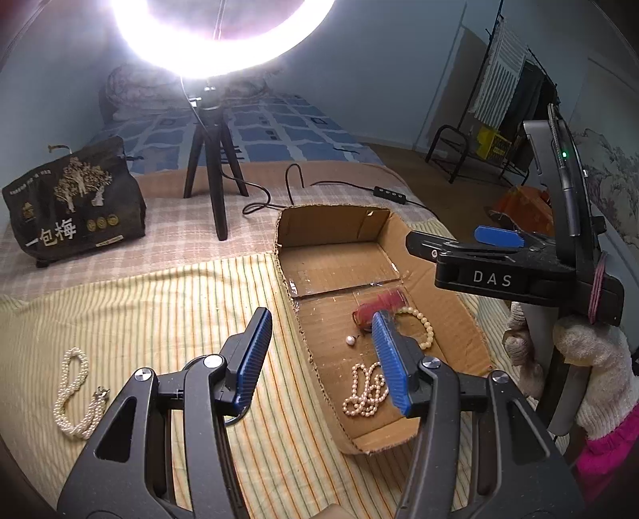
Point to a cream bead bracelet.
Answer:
[423, 323]

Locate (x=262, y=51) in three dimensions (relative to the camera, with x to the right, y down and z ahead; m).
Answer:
(-0.066, -0.232, 0.208)

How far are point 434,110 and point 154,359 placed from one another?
2.34 meters

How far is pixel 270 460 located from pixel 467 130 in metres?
2.59

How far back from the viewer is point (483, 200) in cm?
158.5

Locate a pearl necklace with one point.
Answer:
(366,391)

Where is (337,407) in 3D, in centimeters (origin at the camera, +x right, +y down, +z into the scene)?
(1.5, 13.9, 19.0)

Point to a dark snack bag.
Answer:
[76,204]

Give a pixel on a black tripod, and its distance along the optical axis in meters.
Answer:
(212,168), 0.285 meters

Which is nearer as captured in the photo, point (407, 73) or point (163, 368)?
point (163, 368)

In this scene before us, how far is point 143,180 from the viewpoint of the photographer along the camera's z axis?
0.38m

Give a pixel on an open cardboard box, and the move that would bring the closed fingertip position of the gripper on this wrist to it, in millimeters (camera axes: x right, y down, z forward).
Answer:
(439, 311), offset (142, 36, 133)

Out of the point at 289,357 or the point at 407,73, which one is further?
the point at 407,73

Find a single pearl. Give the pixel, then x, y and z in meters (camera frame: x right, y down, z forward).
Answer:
[350, 340], at (0.032, 0.092, 0.243)

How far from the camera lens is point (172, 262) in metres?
0.27

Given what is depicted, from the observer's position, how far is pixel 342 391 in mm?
203

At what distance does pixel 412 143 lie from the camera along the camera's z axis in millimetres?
1947

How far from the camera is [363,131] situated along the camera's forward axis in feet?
5.70

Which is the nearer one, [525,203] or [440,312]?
[440,312]

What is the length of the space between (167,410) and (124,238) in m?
0.31

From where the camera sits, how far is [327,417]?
17.1 cm

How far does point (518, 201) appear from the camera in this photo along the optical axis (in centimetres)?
117.2

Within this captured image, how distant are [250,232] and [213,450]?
12.44 inches
